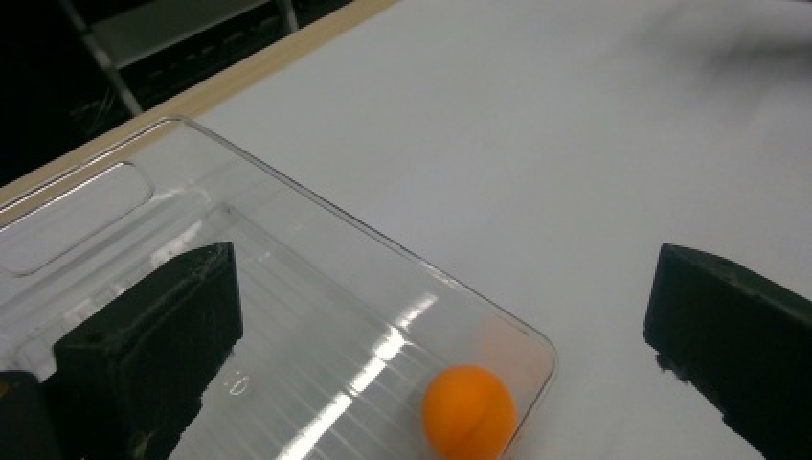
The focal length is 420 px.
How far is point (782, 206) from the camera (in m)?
0.276
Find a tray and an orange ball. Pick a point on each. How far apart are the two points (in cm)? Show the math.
Tray: at (362, 321), depth ≈ 24.3 cm
Orange ball: at (466, 409), depth ≈ 16.6 cm
Gap across the image ≈ 5.3 cm
Depth gap = 24.3 - 16.6 = 7.7 cm
Straight-line distance = √(gap across the image² + depth gap²) = √(5.3² + 7.7²) = 9.3 cm
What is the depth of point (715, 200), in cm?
28.4
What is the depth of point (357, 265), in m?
0.271
